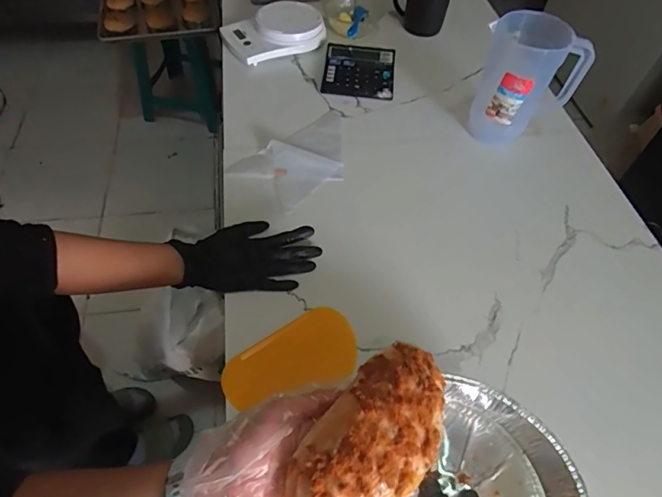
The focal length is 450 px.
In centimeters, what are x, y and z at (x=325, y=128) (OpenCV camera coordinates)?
(-0.9, -19.9, 74.6)

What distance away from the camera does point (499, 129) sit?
71.3 centimetres

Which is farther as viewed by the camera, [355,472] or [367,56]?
[367,56]

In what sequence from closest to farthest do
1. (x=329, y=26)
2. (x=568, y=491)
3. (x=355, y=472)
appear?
(x=355, y=472)
(x=568, y=491)
(x=329, y=26)

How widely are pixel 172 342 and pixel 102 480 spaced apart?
0.72 metres

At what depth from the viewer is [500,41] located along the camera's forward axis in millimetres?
665

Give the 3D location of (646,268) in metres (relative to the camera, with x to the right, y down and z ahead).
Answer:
(0.423, 0.027, 0.604)

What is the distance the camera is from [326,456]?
30.2 cm

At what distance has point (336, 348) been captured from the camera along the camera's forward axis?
522 mm

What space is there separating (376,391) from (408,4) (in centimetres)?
84.9

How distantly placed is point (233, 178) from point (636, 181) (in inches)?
56.18

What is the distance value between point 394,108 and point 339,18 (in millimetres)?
254

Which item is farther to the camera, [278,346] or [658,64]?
[658,64]

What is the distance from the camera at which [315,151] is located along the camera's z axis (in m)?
0.70

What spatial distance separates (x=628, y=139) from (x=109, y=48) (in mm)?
2207

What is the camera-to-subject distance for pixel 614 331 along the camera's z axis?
0.56m

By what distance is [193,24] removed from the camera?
5.130 ft

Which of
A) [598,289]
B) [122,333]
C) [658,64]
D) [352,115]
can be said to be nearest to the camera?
[598,289]

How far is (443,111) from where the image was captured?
0.78 meters

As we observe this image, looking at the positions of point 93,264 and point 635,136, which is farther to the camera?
point 635,136

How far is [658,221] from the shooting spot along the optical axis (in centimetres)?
144.1

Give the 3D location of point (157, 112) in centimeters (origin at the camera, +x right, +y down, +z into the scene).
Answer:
(-77.0, -60.0, 199.9)

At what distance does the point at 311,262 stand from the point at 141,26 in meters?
1.35
